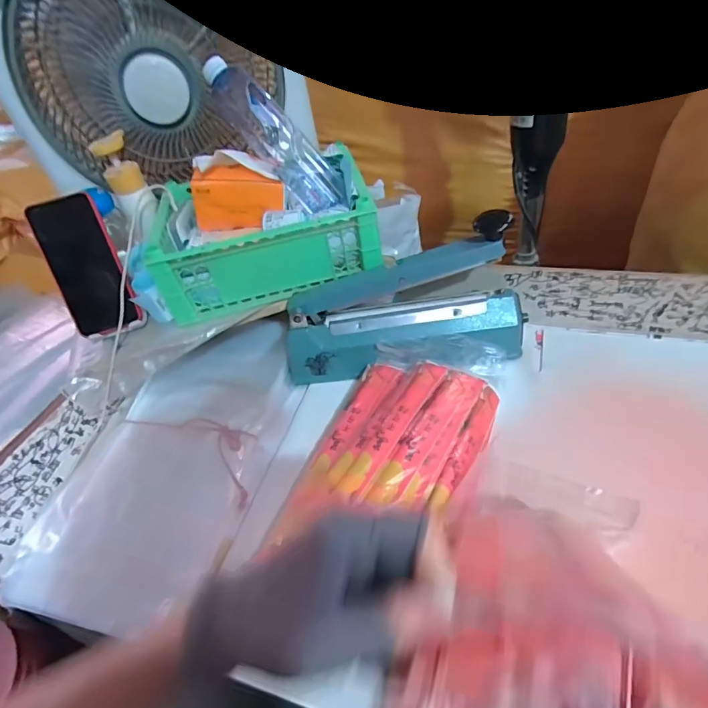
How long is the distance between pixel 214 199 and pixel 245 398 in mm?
261

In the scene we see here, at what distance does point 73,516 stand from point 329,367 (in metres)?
0.34

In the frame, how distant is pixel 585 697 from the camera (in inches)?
5.93

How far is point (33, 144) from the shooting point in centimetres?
60.1

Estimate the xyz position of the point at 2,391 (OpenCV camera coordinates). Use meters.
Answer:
(-0.657, 0.069, 0.837)

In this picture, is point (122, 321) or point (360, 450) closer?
point (360, 450)

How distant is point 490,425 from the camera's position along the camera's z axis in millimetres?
507

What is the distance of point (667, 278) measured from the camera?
21.29 inches

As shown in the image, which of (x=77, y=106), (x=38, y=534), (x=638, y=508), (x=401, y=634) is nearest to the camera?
(x=401, y=634)

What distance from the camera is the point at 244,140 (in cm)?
60.5

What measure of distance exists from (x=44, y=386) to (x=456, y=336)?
2.582 ft

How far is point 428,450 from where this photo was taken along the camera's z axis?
0.46 metres

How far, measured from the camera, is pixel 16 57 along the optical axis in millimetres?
555

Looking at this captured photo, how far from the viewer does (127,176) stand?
1.974 ft

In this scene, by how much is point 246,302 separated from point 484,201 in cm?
59.4

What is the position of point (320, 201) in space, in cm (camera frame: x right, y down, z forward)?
(-4.5, -20.4, 59.6)

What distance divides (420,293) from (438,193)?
1.389ft

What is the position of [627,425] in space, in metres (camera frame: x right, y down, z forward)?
(0.317, 0.083, 0.519)

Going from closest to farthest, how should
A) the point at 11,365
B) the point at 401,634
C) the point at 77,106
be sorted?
the point at 401,634 < the point at 77,106 < the point at 11,365

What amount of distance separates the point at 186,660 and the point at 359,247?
465mm

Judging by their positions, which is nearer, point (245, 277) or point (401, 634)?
point (401, 634)

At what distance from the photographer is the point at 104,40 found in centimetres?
55.8
